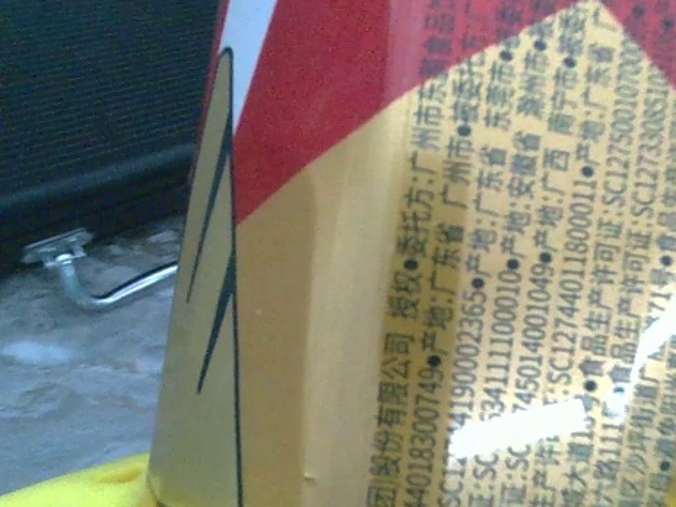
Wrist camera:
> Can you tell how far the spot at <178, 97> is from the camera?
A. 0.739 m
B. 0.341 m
B
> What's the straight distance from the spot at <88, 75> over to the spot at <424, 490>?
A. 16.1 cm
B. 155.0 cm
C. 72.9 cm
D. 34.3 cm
D
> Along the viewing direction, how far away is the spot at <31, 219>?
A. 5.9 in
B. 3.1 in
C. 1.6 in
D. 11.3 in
D
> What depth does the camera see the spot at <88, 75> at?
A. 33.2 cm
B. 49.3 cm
A
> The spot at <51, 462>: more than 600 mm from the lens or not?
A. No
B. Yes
A
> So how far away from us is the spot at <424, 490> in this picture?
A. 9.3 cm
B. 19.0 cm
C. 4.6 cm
C
